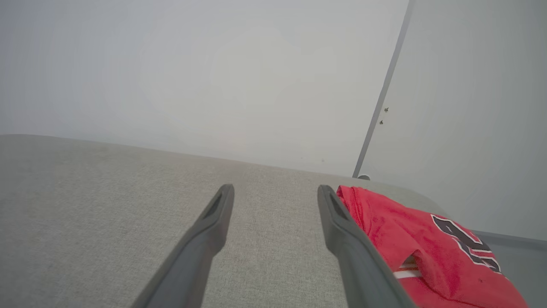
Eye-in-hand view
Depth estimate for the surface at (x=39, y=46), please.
Depth: 47.8 cm.

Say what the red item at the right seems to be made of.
It seems to be made of soft fabric.

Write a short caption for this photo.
A gripper points across a plain grey surface with a crumpled item lying at the right.

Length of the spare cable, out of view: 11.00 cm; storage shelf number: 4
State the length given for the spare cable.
11.00 cm

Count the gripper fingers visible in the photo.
Two fingers

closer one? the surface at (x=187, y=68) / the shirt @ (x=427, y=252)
The shirt @ (x=427, y=252), by the look of it.

